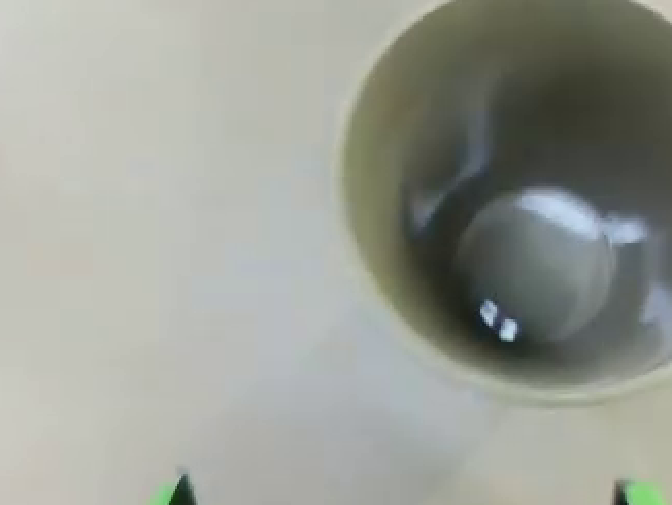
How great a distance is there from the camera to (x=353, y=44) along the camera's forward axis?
12.50 inches

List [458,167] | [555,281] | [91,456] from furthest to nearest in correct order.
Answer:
[91,456]
[555,281]
[458,167]

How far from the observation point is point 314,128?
0.316 meters

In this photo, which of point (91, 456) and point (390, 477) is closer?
point (390, 477)

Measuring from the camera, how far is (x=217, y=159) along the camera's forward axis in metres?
0.325

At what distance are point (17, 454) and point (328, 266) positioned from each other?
181mm

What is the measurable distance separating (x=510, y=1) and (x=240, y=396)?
0.213 m

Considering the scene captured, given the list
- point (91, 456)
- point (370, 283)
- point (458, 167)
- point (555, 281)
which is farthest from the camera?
point (91, 456)

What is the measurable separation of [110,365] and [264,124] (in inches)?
5.03

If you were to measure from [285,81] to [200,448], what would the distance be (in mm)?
163

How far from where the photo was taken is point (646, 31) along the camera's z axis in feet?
0.454

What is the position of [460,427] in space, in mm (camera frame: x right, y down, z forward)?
(49, 69, 285)

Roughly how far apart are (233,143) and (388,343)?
0.363 ft

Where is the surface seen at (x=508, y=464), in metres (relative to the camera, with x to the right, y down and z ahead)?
(0.067, 0.083, 0.279)

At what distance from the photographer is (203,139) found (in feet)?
1.076

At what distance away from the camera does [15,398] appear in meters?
0.336

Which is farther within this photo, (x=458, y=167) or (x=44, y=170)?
(x=44, y=170)

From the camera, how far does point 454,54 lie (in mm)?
160

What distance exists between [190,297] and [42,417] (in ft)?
0.320

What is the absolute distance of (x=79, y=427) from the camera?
0.326m

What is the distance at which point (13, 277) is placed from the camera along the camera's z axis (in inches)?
13.56

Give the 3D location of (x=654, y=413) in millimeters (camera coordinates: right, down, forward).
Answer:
(124, 62, 267)

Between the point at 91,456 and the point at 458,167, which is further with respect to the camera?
the point at 91,456
